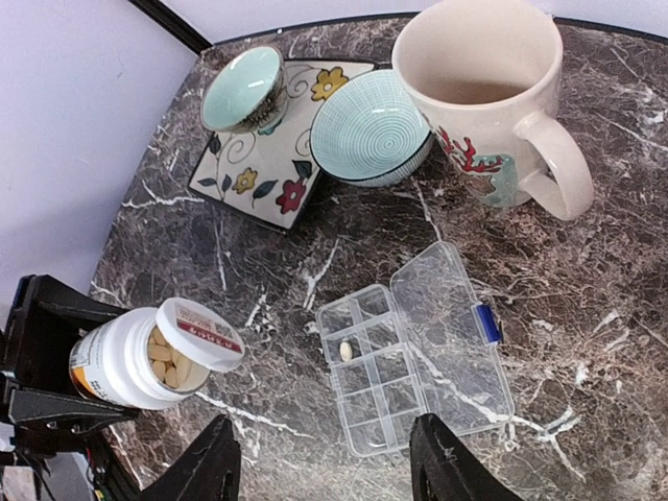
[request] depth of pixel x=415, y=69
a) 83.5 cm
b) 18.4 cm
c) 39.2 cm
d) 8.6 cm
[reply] b) 18.4 cm
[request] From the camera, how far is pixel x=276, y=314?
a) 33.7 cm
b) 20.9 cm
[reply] a) 33.7 cm
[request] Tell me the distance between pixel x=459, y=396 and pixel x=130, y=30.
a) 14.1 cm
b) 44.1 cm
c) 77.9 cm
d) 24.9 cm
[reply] c) 77.9 cm
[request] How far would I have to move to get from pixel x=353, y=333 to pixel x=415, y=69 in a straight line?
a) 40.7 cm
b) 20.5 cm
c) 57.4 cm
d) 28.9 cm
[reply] b) 20.5 cm
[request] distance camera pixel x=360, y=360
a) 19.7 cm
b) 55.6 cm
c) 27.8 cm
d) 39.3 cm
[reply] c) 27.8 cm
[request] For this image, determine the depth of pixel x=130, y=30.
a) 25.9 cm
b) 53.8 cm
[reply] b) 53.8 cm
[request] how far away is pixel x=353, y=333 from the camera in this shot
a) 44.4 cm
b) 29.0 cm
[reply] b) 29.0 cm
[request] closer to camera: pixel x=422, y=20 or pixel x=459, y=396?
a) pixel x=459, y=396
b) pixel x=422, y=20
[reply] b) pixel x=422, y=20
